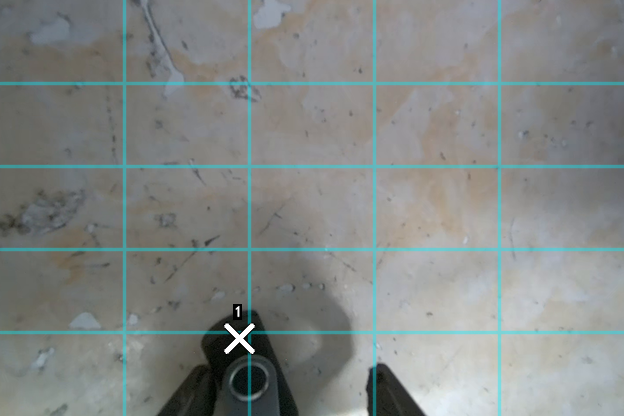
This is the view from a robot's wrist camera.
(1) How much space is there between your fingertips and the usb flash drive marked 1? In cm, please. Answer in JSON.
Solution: {"answer_cm": 2.4}
